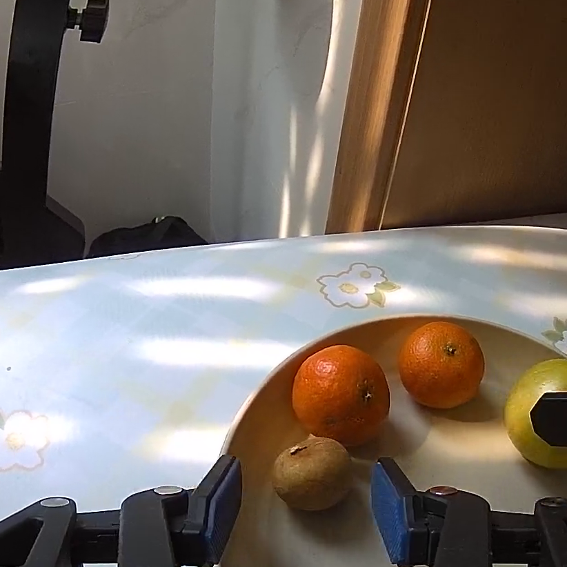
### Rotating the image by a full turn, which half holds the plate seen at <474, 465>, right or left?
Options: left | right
right

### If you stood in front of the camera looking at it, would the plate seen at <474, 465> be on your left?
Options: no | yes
yes

